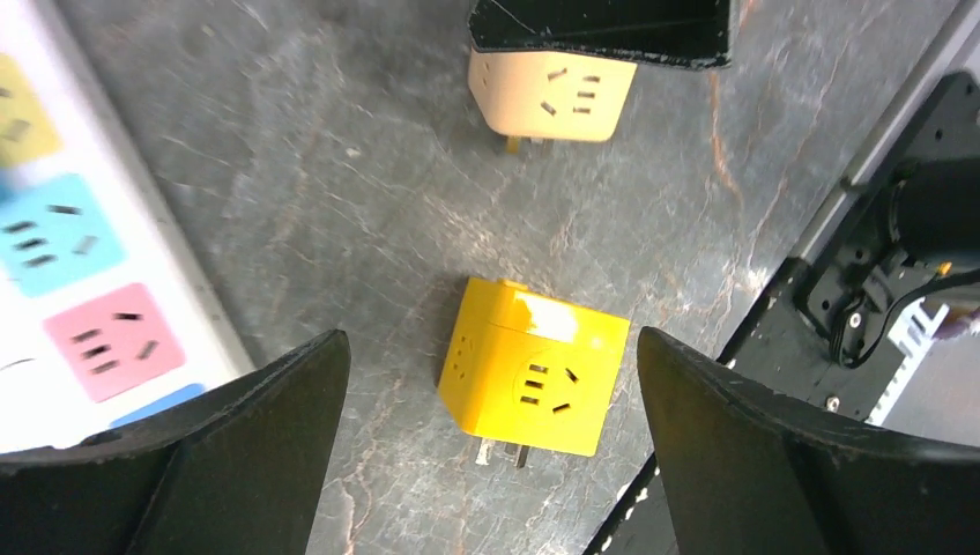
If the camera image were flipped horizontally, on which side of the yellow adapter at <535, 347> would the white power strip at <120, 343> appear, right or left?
right
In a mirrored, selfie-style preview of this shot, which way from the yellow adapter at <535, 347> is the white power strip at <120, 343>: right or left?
right
